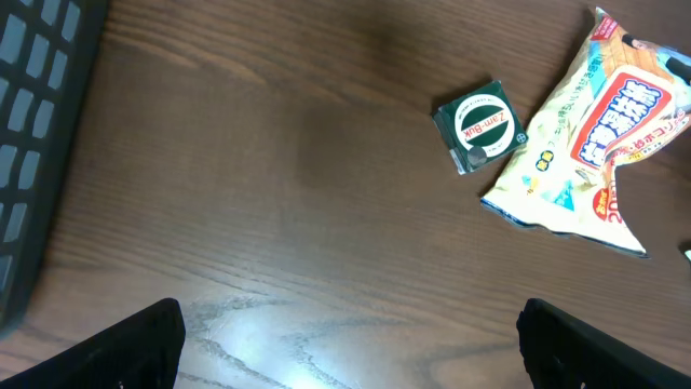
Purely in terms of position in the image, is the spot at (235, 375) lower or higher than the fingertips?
The spot at (235, 375) is lower in the image.
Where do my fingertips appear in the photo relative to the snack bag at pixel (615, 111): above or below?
In the photo, the fingertips are below the snack bag at pixel (615, 111).
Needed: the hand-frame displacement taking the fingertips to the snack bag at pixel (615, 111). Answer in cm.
22.3 cm to the right, 0.8 cm up and 21.9 cm forward, relative to the hand.
